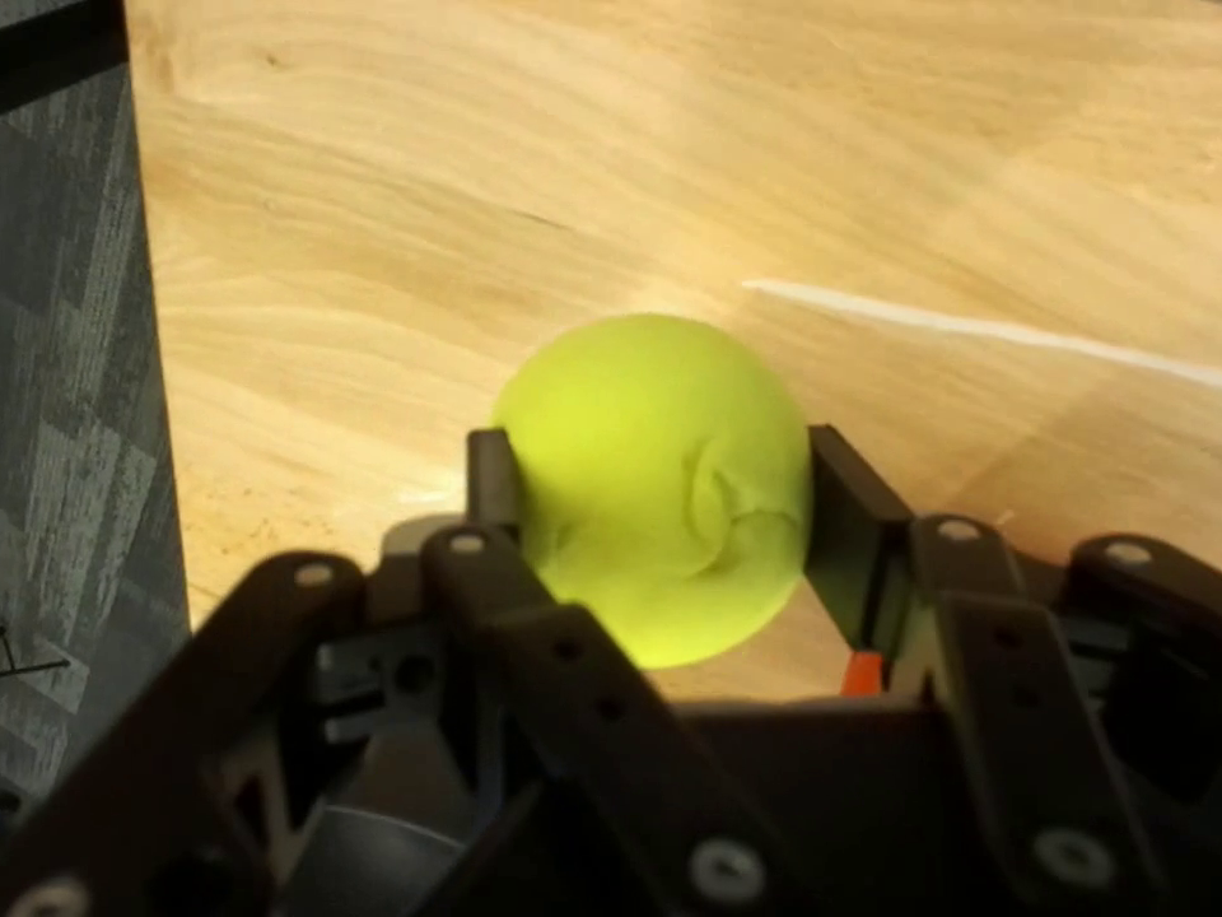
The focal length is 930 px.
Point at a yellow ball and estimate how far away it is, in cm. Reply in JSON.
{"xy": [646, 412], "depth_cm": 15.2}
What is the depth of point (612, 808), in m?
0.07
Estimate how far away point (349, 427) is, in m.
0.28
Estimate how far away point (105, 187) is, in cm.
133.7
